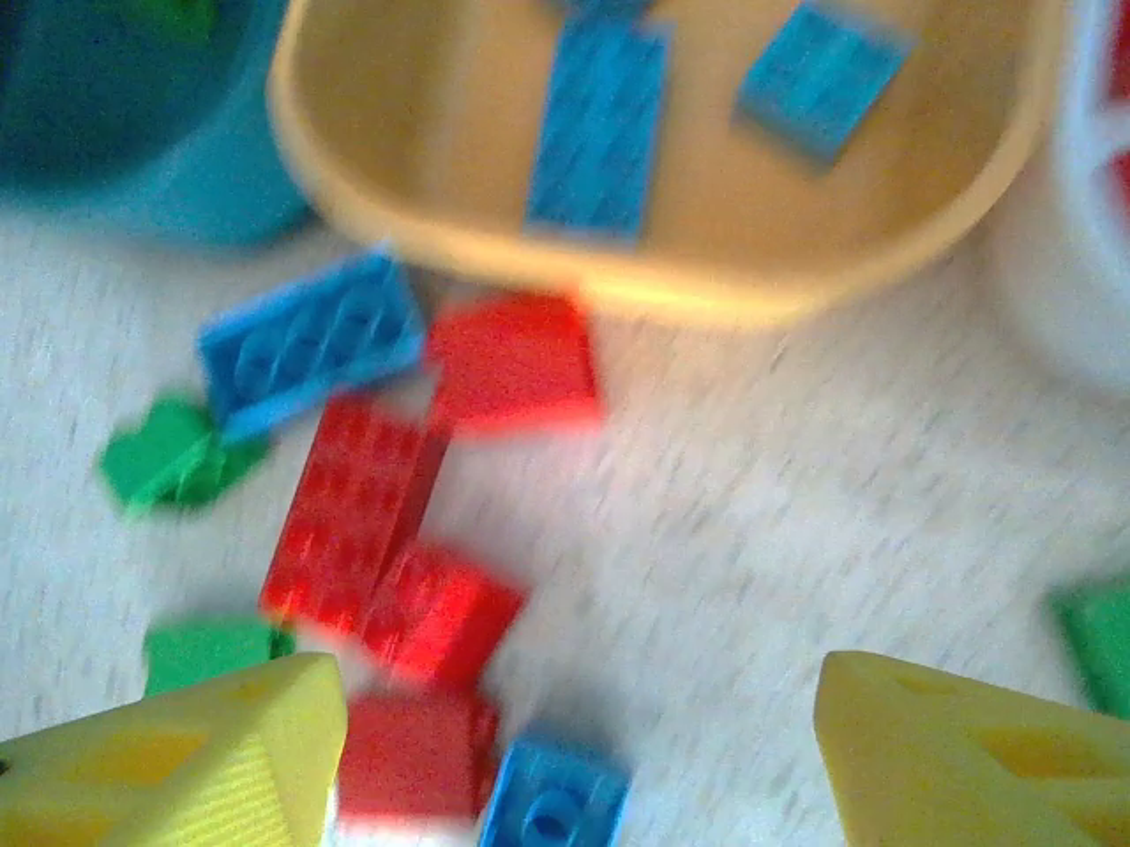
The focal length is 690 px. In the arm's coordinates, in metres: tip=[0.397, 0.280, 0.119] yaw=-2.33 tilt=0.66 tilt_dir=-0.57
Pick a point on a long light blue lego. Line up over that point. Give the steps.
Long light blue lego: at (343, 330)
Going straight down, the gripper lands at: (630, 620)
Offset right in the image ≈ -0.076 m
Offset up in the image ≈ 0.081 m
Image right, in the arm's axes = (cos(yaw), sin(yaw)) = (cos(-2.33), sin(-2.33)) = (-0.688, -0.725)
Image up, in the arm's axes = (-sin(yaw), cos(yaw)) = (0.725, -0.688)
Move = offset right · image right + offset up · image up = -0.076 · (-0.688, -0.725) + 0.081 · (0.725, -0.688) = (0.111, -0.001) m
Goal = tip + move = (0.397, 0.280) + (0.111, -0.001) = (0.508, 0.279) m
Distance to move = √(0.111² + (-0.001)²) = 0.111 m
Lined up already (within 0.02 m)? 0.111 ≥ 0.02, so no
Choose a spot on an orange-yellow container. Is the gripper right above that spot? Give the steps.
Orange-yellow container: at (406, 101)
Going straight down, the gripper lands at: (630, 620)
Offset right in the image ≈ -0.060 m
Offset up in the image ≈ 0.151 m
Image right, in the arm's axes = (cos(yaw), sin(yaw)) = (cos(-2.33), sin(-2.33)) = (-0.688, -0.725)
Image up, in the arm's axes = (-sin(yaw), cos(yaw)) = (0.725, -0.688)
Move = offset right · image right + offset up · image up = -0.060 · (-0.688, -0.725) + 0.151 · (0.725, -0.688) = (0.151, -0.060) m
Goal = tip + move = (0.397, 0.280) + (0.151, -0.060) = (0.548, 0.220) m
Distance to move = √(0.151² + (-0.060)²) = 0.162 m
Lined up (within 0.02 m)? 0.162 ≥ 0.02, so no
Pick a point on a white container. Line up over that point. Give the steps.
White container: at (1062, 224)
Going straight down, the gripper lands at: (630, 620)
Offset right in the image ≈ 0.088 m
Offset up in the image ≈ 0.078 m
Image right, in the arm's axes = (cos(yaw), sin(yaw)) = (cos(-2.33), sin(-2.33)) = (-0.688, -0.725)
Image up, in the arm's axes = (-sin(yaw), cos(yaw)) = (0.725, -0.688)
Move = offset right · image right + offset up · image up = 0.088 · (-0.688, -0.725) + 0.078 · (0.725, -0.688) = (-0.004, -0.117) m
Goal = tip + move = (0.397, 0.280) + (-0.004, -0.117) = (0.393, 0.163) m
Distance to move = √((-0.004)² + (-0.117)²) = 0.117 m
Lined up already (within 0.02 m)? 0.117 ≥ 0.02, so no
